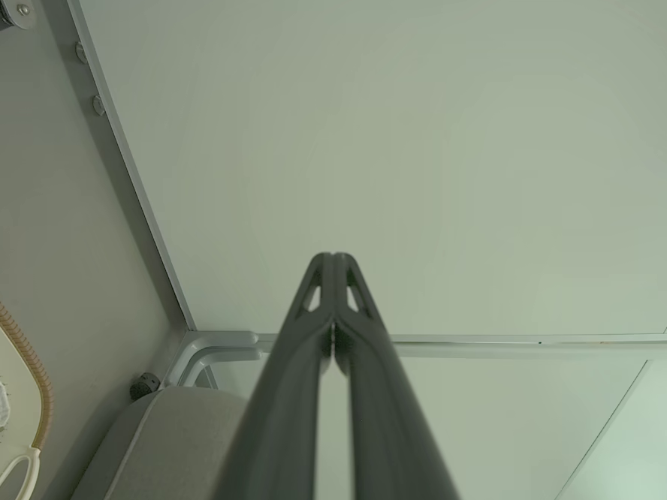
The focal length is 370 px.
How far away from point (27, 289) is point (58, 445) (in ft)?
0.90

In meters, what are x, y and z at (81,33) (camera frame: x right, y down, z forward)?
(-0.407, -0.351, 0.559)

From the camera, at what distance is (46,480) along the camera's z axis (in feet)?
1.85

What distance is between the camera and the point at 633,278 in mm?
748

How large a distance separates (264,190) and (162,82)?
0.25 m

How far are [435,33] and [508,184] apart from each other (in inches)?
11.20

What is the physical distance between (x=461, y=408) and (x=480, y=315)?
355 millimetres

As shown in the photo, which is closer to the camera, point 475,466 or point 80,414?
point 80,414

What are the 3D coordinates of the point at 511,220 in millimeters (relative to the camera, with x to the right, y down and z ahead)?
(337, -57, 697)

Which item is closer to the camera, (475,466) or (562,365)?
(562,365)

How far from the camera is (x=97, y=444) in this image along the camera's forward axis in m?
0.68

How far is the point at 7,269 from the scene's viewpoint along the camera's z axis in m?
0.51

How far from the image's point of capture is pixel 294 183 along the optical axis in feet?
2.25

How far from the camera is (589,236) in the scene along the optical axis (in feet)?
2.28

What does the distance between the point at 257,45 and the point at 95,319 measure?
580 millimetres

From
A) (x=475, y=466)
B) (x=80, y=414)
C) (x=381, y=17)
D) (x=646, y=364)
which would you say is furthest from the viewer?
(x=475, y=466)

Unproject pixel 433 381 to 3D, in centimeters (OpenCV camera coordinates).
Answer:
(26.7, 35.0, 99.0)

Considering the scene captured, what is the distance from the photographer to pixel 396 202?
2.288 feet

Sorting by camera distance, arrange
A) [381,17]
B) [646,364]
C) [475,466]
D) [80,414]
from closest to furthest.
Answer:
[381,17], [80,414], [646,364], [475,466]

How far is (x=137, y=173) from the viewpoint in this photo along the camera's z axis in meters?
0.69

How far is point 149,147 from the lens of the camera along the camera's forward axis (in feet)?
2.17

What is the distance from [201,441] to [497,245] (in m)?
0.66
